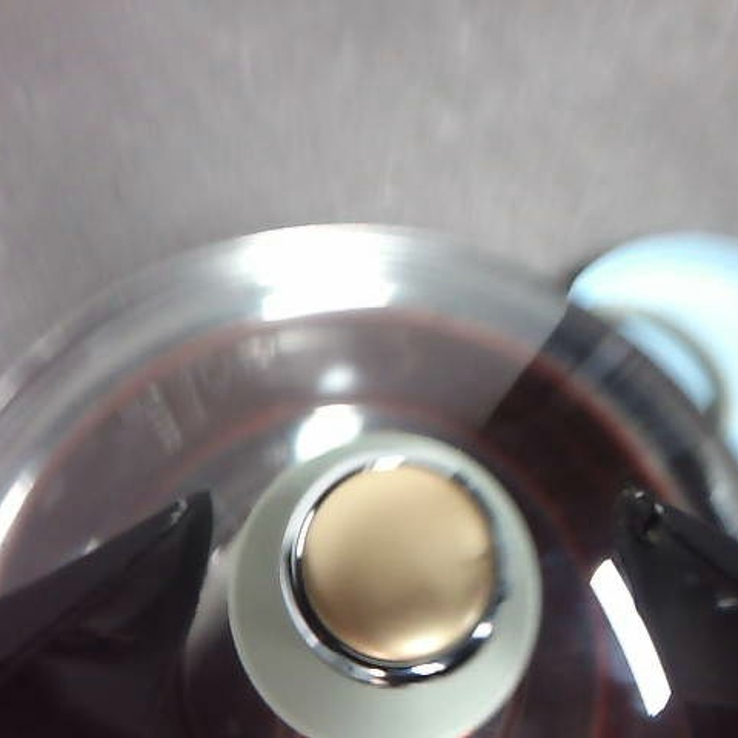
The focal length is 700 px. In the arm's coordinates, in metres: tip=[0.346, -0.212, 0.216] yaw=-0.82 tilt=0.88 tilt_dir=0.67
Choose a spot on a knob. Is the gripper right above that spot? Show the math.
Knob: pixel (392, 591)
Where the gripper would land: (413, 516)
Gap right in the image: about -0.004 m
Gap up in the image: about -0.014 m
Image right, in the arm's axes = (cos(yaw), sin(yaw)) = (cos(-0.82), sin(-0.82)) = (0.682, -0.731)
Image up, in the arm's axes = (-sin(yaw), cos(yaw)) = (0.731, 0.682)
Move = gap right * image right + gap up * image up = -0.004 * (0.682, -0.731) + (-0.014) * (0.731, 0.682) = (-0.013, -0.007) m
New position = tip + move = (0.346, -0.212) + (-0.013, -0.007) = (0.333, -0.219) m
Length of the move = sqrt((-0.013)^2 + (-0.007)^2) = 0.015 m
Lined up (within 0.02 m)? 0.015 < 0.02, so yes
